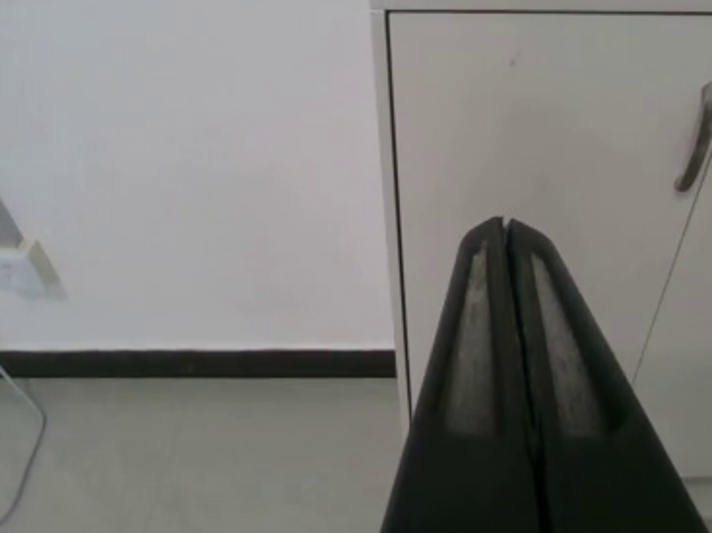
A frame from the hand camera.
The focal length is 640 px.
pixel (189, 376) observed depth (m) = 1.263
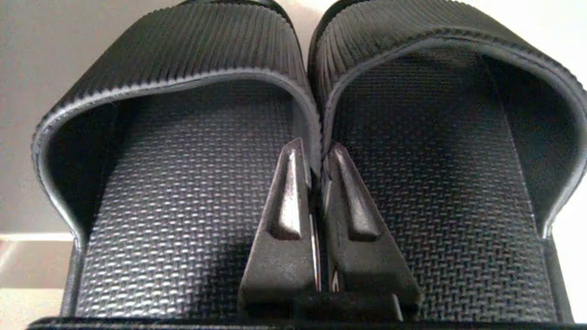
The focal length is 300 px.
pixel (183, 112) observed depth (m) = 0.133
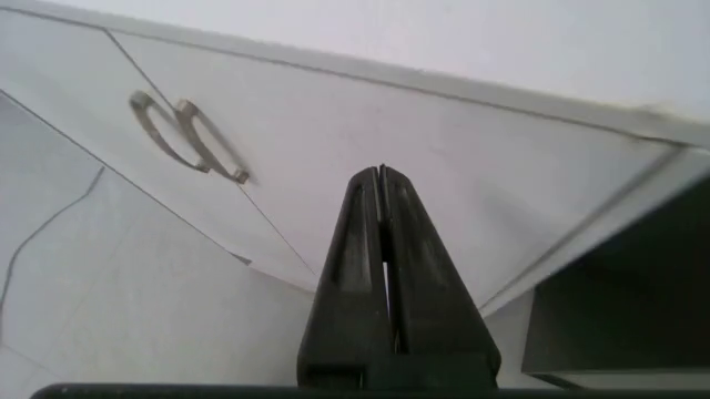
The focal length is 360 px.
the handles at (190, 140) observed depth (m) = 0.265
